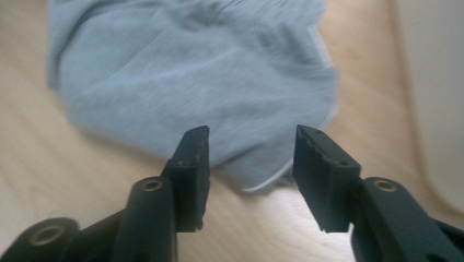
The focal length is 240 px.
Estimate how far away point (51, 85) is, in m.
0.227
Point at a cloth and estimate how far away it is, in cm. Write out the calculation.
Position in the image: (186, 82)
Endpoints: (57, 95), (335, 95)
Size in the image = 335 - 57 = 278 px
Real size ≈ 25.7 cm
Distance = focal length * real size / size in the image = 240 * 25.7 / 278 = 22.2 cm
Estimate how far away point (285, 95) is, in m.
0.210
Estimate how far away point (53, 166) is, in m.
0.198
